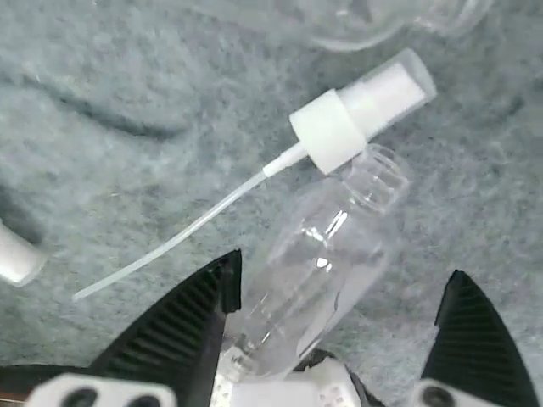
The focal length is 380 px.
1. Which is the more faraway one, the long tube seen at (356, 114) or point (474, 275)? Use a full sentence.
Between point (474, 275) and the long tube seen at (356, 114), the one that lies farther from the camera is point (474, 275).
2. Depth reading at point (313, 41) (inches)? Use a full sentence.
The camera is separated from point (313, 41) by 4.9 in.
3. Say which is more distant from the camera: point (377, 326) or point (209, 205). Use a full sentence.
In terms of distance to the camera, between point (377, 326) and point (209, 205) the larger belongs to point (377, 326).
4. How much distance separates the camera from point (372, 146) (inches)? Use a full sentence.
The distance between the lens and point (372, 146) is 5.6 in.
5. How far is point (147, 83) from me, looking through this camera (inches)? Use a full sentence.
Relative to the camera, point (147, 83) sits at a depth of 5.2 in.
